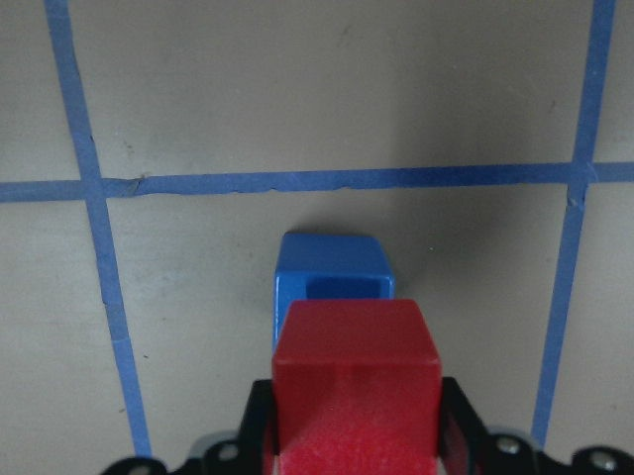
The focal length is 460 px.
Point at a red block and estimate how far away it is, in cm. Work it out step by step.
Pixel: (358, 376)
Edge pixels: (273, 387), (440, 387)
Size in pixels = 440 - 273 = 167 px
Actual size ~ 5.0 cm
Depth = focal length * actual size / size in pixels = 460 * 5.0 / 167 = 13.8 cm
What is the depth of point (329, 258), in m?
0.202
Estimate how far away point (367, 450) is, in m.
0.142
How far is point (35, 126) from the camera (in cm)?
21.3
